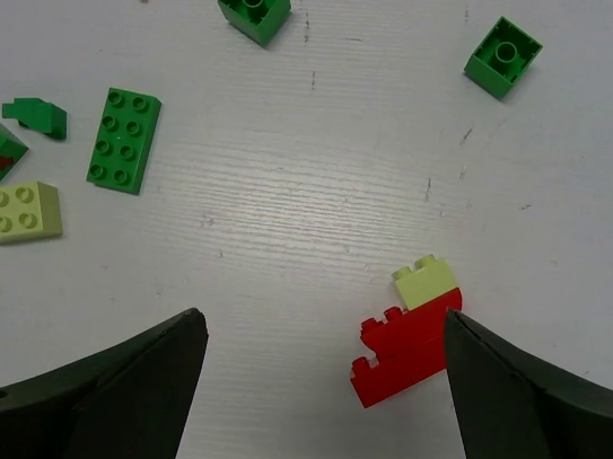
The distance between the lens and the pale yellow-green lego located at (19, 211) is 27 centimeters.
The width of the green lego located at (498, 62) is 3 centimeters.
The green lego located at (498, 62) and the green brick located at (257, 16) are 15 centimeters apart.
